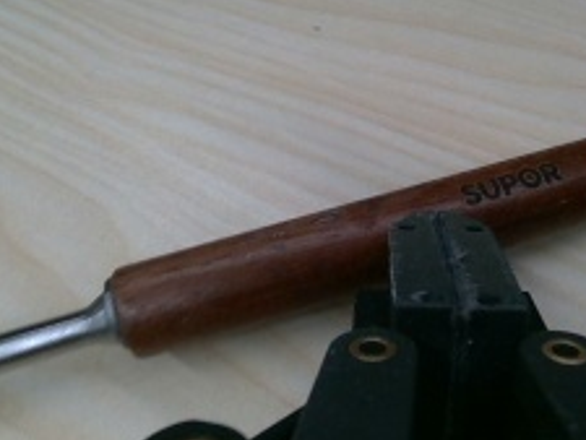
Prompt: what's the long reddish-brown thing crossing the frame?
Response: a utensil's wooden handle

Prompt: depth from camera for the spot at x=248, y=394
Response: 11.1 cm or so.

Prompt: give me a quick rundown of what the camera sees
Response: A brown wooden handle marked SUPOR, with a metal shaft at its left end, lies diagonally across a pale wood-grain surface. The dark gripper comes in from the bottom right, with its jaws together in front of the handle. The rest of the surface in view is mostly clear.

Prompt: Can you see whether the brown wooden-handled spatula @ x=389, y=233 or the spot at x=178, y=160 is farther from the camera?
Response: Farther: the spot at x=178, y=160

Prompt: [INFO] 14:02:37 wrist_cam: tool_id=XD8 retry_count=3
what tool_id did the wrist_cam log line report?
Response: XD8

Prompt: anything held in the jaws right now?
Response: No, the jaws look closed with nothing between them, though they overlap the item behind them in view so light contact can't be ruled out.

